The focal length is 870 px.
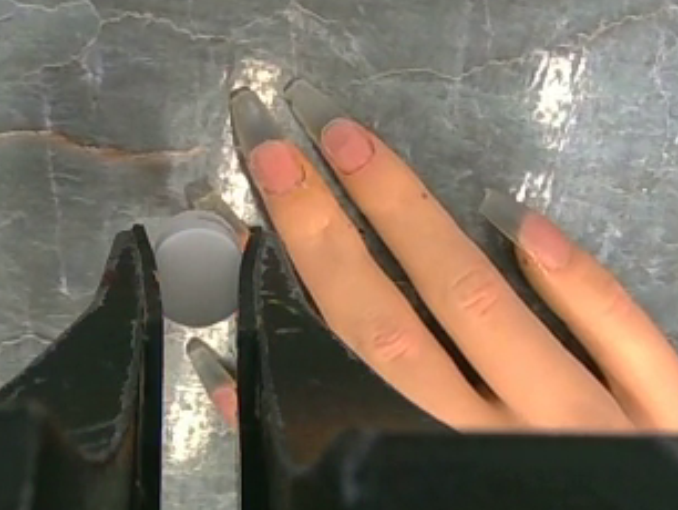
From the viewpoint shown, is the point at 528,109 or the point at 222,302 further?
the point at 528,109

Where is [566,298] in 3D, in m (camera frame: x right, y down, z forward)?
(0.051, 0.009, 0.211)

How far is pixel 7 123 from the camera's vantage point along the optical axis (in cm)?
16.8

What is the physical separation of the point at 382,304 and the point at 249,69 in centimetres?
5.8

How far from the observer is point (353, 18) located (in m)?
0.187

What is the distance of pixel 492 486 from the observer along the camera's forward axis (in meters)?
0.038

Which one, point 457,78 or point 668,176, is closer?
point 457,78

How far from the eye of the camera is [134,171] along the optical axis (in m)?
0.181

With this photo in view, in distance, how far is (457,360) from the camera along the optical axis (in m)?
0.206

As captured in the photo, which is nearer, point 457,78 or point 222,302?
point 222,302

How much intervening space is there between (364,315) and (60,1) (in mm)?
92

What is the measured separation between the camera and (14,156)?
17.1 cm

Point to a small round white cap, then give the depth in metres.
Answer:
(200, 273), 0.136 metres

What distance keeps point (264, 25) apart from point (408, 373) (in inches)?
3.19

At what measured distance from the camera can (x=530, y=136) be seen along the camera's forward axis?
0.700 ft

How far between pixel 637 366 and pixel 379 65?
0.093 meters

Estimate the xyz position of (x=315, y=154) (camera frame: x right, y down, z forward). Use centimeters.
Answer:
(-0.5, -2.2, 19.3)

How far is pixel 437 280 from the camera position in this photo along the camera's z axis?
0.194 meters
